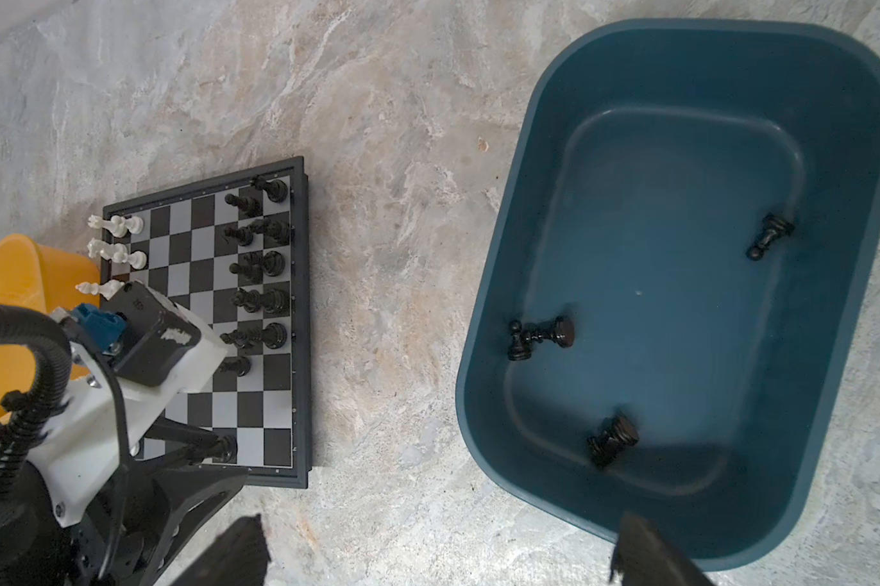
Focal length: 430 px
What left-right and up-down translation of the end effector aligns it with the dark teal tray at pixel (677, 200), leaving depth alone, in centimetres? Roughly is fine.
15 centimetres to the right and 2 centimetres up to line up with the dark teal tray.

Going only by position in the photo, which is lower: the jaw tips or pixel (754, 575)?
Pixel (754, 575) is lower in the photo.

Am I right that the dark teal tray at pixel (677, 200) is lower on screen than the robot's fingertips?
No.

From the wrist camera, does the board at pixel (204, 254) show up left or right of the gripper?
Left!

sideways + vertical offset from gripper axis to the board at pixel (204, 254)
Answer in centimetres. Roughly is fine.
In the gripper frame, pointing the fingers straight at the board at pixel (204, 254) calls for a shift of 21 centimetres to the left and 6 centimetres down.

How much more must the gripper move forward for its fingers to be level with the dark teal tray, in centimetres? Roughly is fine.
It's 20 centimetres.

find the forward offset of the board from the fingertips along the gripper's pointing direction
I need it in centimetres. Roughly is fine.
Around 30 centimetres to go.

